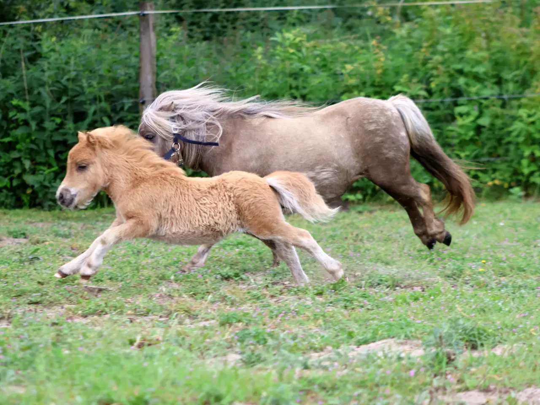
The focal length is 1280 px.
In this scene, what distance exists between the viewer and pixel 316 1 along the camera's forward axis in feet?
98.9

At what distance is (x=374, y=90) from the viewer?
69.5 ft

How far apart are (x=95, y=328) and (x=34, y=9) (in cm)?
1510

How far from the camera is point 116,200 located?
9.98 metres

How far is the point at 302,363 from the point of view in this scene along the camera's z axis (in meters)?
6.46

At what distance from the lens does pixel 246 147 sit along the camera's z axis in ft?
40.4

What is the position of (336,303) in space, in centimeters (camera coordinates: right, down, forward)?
(47, 71, 904)

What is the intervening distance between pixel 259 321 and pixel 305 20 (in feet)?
73.4

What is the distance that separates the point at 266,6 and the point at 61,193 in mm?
19885

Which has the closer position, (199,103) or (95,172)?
(95,172)

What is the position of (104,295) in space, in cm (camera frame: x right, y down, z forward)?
(-120, 68, 928)

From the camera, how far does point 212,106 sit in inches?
498

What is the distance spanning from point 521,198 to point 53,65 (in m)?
7.94

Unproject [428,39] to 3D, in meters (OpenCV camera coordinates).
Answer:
(2.67, -2.76, 21.55)

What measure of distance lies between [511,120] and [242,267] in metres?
10.2

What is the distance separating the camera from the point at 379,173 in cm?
1273

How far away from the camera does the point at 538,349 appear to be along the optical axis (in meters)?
7.17

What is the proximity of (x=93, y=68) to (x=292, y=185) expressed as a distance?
1040 centimetres

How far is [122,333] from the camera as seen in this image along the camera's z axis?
7.18m

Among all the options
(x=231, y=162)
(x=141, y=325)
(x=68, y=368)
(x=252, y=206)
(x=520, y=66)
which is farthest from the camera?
(x=520, y=66)

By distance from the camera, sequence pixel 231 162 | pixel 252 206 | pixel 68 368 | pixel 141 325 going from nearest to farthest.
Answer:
1. pixel 68 368
2. pixel 141 325
3. pixel 252 206
4. pixel 231 162

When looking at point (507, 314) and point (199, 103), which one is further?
point (199, 103)

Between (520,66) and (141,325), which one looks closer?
(141,325)
